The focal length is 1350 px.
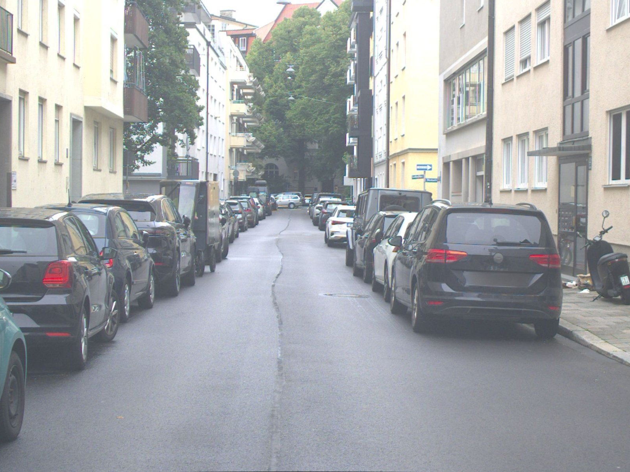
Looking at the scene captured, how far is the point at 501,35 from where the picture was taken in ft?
124

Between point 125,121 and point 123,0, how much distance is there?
232 inches

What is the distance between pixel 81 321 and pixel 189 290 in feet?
32.7

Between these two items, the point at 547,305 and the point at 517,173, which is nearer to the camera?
the point at 547,305

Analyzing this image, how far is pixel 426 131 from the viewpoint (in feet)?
212

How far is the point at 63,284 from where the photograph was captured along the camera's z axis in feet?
38.4

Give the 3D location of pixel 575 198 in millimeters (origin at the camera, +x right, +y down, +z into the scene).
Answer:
(5349, -768, 27775)

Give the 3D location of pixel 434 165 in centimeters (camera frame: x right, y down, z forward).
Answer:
(555, -326, 6256)

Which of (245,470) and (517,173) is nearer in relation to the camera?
(245,470)

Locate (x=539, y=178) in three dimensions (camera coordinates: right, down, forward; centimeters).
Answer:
(532, -135, 3208)

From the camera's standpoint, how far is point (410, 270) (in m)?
18.7

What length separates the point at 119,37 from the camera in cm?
4108

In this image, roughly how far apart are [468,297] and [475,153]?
2710 centimetres

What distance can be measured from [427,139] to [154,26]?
2048cm

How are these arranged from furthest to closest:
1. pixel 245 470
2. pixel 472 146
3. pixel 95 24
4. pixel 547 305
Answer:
pixel 472 146, pixel 95 24, pixel 547 305, pixel 245 470

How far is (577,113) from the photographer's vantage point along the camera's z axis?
27.7m

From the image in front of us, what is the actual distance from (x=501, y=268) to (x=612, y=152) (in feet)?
29.6

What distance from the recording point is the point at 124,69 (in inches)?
1719

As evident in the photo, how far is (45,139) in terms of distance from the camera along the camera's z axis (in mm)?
31864

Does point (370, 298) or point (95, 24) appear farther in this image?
point (95, 24)

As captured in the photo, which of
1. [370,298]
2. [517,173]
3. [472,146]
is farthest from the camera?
[472,146]

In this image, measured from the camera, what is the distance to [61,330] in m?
11.6

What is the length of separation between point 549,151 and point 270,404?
70.9 feet
